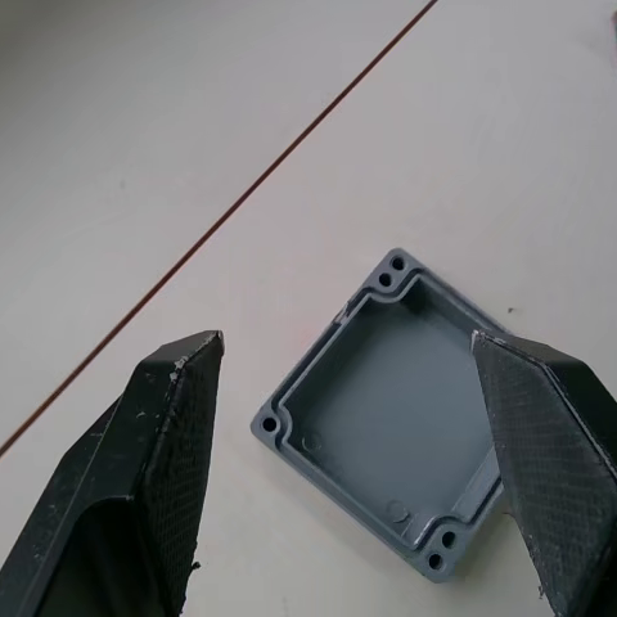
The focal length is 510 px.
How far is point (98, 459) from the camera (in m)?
0.062
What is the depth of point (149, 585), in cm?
6.3
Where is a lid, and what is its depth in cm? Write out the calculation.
Position in the image: (390, 410)
Endpoints: (343, 507), (494, 322)
Size in the image = √((494 − 343)² + (507 − 322)²) = 239 px
Real size ≈ 7.5 cm
Depth = focal length × real size / size in the image = 510 × 7.5 / 239 = 16.0 cm
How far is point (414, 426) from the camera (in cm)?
15.7
